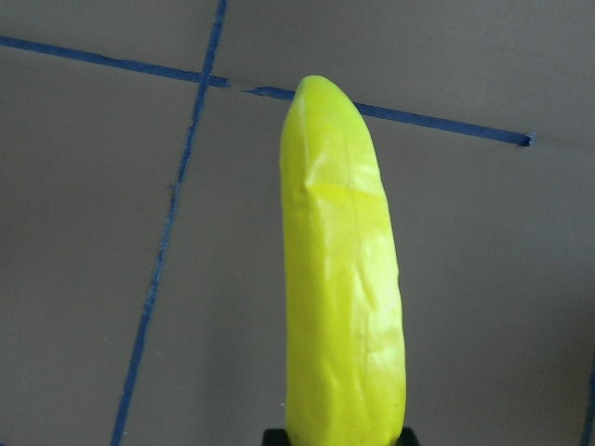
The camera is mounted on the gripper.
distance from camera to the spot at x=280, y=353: 39.2 centimetres
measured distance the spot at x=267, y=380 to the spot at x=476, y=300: 19.9 centimetres
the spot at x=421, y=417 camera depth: 37.4 centimetres
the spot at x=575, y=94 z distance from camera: 37.5 centimetres
